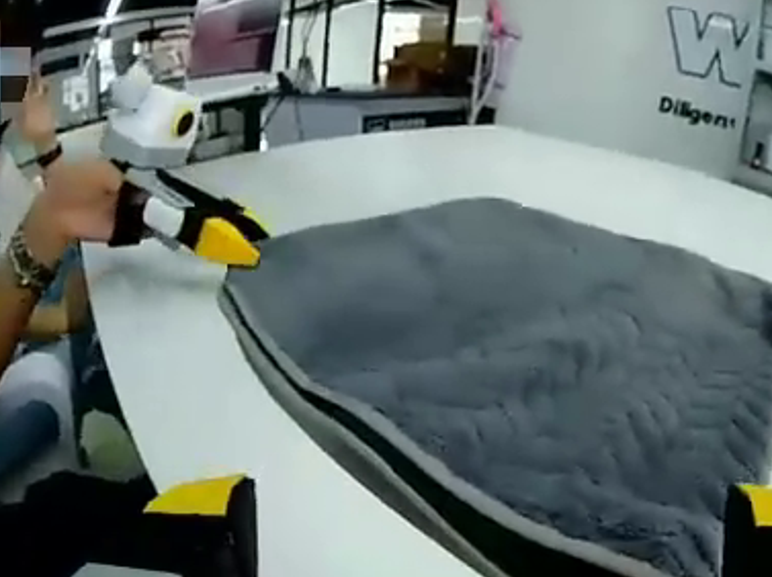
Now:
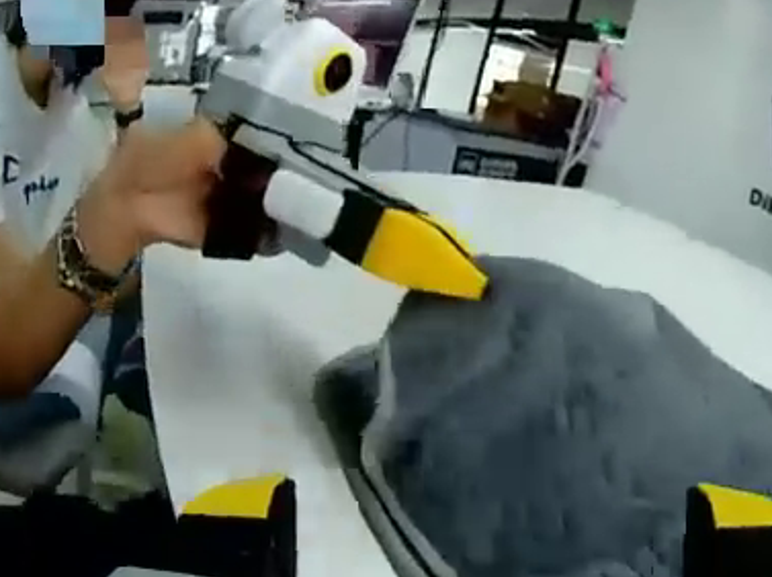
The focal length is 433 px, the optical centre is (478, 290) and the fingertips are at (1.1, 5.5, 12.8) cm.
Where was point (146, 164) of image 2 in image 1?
[67, 190]
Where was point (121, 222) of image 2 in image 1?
[54, 230]
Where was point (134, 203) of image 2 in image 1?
[61, 217]
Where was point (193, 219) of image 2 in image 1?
[103, 224]
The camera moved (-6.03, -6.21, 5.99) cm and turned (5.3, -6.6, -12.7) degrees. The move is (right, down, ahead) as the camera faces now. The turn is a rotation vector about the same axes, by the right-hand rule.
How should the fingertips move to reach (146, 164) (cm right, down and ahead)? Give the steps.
Match in image 1: (67, 190)
Lens distortion: too large to triangulate
Depth by eye ≈ 16.9 cm
Right of the camera ≈ -17.3 cm
Down from the camera ≈ -6.5 cm
From the fingertips = (right, down, depth) - fingertips = (-17.3, -6.5, 16.9) - (1.1, 5.5, 12.8) = (-18.4, -12.0, 4.1) cm
Between the fingers? no
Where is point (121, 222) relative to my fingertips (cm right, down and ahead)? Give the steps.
Match in image 1: (54, 230)
Lens distortion: too large to triangulate
Depth by eye ≈ 17.3 cm
Right of the camera ≈ -19.3 cm
Down from the camera ≈ -3.7 cm
From the fingertips = (right, down, depth) - fingertips = (-19.3, -3.7, 17.3) - (1.1, 5.5, 12.8) = (-20.4, -9.2, 4.5) cm
Between the fingers? no
